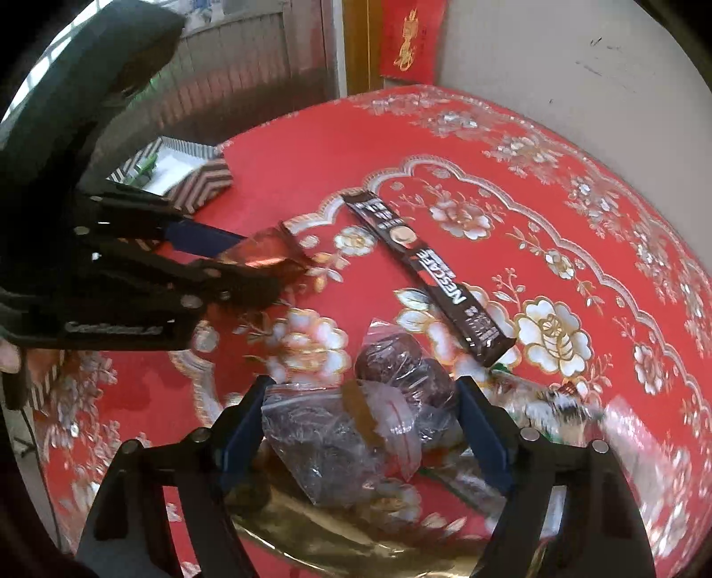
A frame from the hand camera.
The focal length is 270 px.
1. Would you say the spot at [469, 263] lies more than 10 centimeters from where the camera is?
yes
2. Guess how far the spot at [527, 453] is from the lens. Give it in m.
approx. 0.062 meters
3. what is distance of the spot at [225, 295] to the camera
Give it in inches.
approx. 4.4 inches
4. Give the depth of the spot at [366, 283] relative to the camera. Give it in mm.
approx. 161 millimeters
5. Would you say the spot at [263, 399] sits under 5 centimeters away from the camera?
no
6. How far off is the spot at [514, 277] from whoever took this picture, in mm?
approx. 162 millimeters
